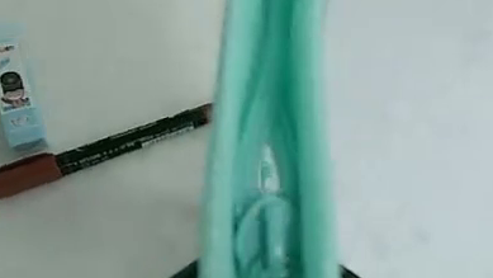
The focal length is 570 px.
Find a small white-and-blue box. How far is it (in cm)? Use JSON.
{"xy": [24, 128], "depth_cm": 26.9}
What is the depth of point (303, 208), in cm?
9.6
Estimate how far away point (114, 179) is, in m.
0.287
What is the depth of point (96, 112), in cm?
29.3
